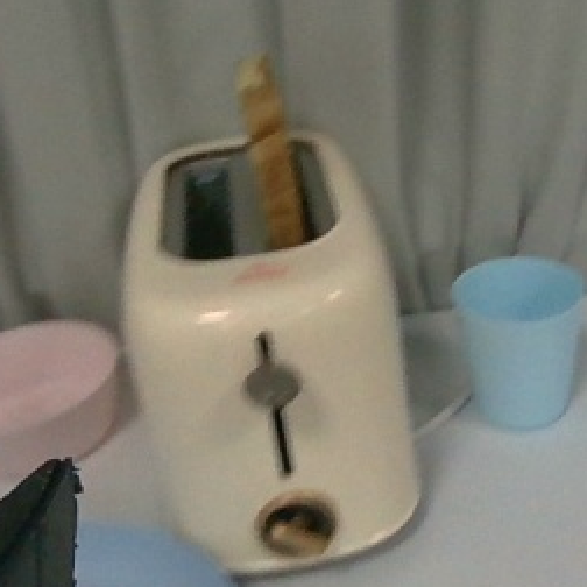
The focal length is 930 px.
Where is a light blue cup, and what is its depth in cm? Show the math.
Location: (529, 380)
Edges: (518, 257), (518, 427)
Size in the image = 427 - 257 = 170 px
Real size ~ 10.3 cm
Distance = focal length * real size / size in the image = 930 * 10.3 / 170 = 56.3 cm
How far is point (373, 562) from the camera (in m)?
0.47
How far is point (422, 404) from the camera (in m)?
0.58
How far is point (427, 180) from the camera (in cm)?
60.7
